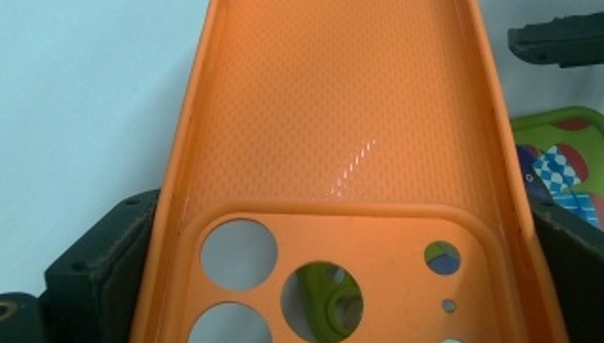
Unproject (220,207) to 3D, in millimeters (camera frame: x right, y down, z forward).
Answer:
(-18, 8, 90)

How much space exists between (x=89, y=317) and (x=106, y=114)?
0.15 m

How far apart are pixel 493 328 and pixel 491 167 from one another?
36mm

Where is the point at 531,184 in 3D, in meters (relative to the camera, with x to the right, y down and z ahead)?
(0.095, 0.006, 0.171)

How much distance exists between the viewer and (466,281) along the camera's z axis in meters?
0.08

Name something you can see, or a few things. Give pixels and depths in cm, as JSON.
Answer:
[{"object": "orange case", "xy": [339, 148], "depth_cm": 9.8}]

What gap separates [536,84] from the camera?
20.7 cm

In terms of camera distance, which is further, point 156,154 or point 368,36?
point 156,154

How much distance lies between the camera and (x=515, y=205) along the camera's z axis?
0.279 ft

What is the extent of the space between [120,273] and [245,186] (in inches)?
1.31

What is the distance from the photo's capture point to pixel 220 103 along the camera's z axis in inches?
4.24

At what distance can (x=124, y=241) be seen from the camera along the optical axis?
72 mm

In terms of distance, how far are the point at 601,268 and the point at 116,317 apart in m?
0.08

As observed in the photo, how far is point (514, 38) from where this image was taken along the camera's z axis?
0.515 feet

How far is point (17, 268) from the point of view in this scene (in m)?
0.16

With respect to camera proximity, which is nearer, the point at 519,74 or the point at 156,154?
the point at 156,154

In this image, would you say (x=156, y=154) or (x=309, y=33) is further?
(x=156, y=154)

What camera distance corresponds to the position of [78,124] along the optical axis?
187 mm
